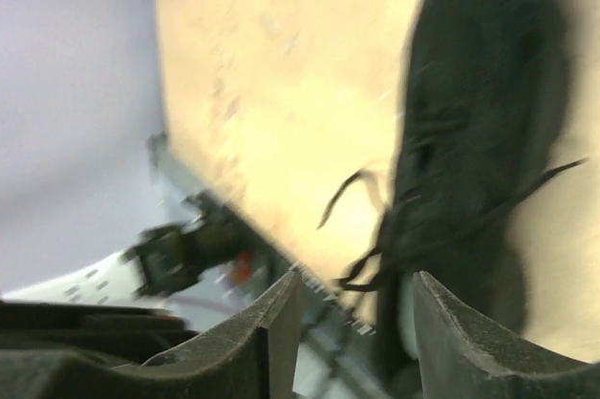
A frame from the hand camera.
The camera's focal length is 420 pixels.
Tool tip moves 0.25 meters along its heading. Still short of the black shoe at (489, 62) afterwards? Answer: Nope
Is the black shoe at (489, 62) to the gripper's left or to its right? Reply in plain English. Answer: Right, judging by the image.
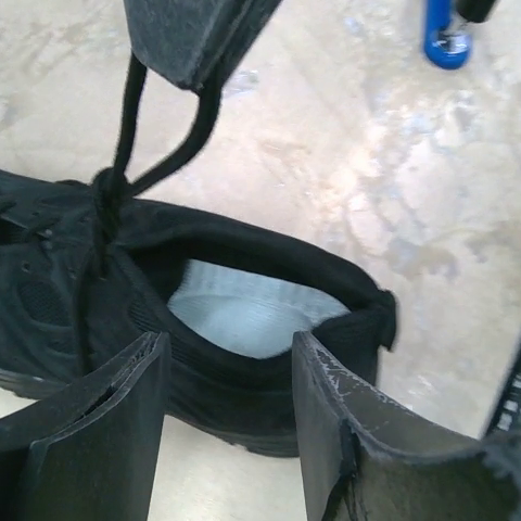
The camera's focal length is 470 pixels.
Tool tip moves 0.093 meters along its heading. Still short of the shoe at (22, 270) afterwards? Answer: Nope
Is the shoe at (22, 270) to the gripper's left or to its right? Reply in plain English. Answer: Left, judging by the image.
